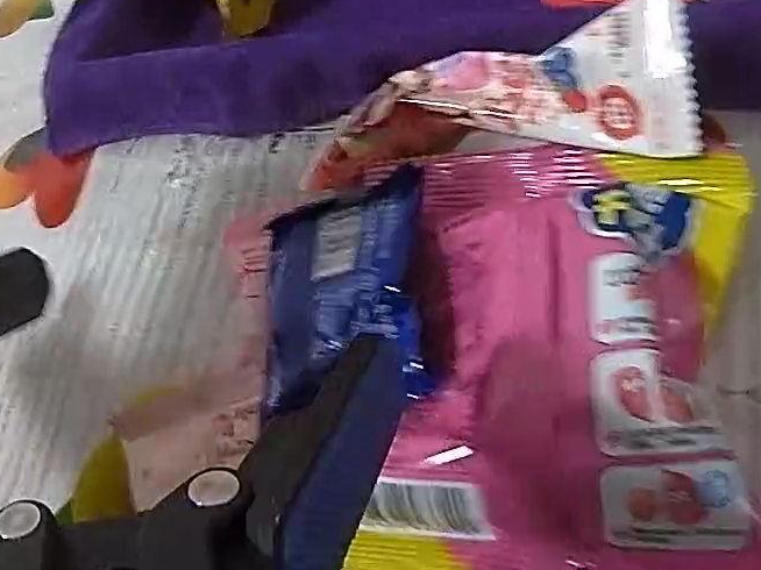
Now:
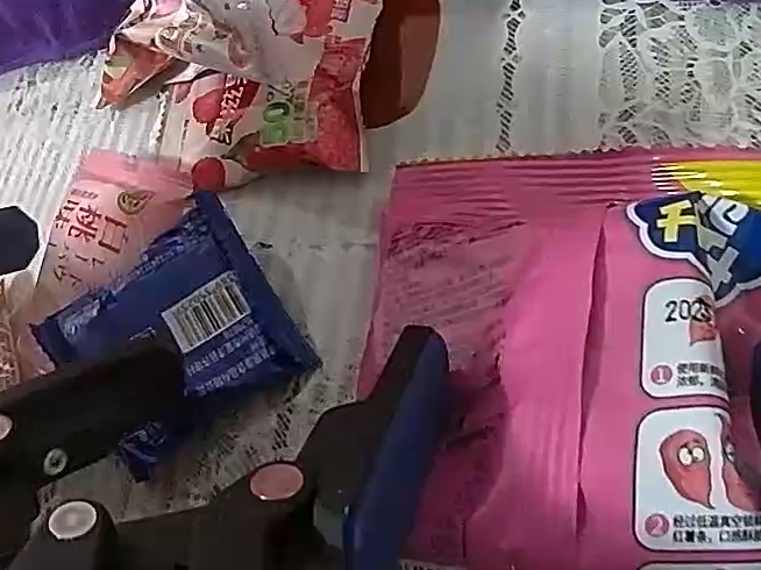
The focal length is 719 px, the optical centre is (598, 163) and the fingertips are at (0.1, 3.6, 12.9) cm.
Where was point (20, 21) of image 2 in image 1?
[180, 86]
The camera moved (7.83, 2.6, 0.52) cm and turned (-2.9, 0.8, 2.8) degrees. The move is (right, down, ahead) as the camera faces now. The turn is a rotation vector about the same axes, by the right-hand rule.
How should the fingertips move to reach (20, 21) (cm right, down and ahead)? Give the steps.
Same point in image 1: (180, 86)
Lens distortion: too large to triangulate
Depth by eye ~ 21.0 cm
Right of the camera ~ -22.7 cm
Down from the camera ~ -5.6 cm
From the fingertips = (right, down, depth) - fingertips = (-22.7, -5.6, 21.0) - (0.1, 3.6, 12.9) = (-22.8, -9.2, 8.1) cm
Between the fingers? no
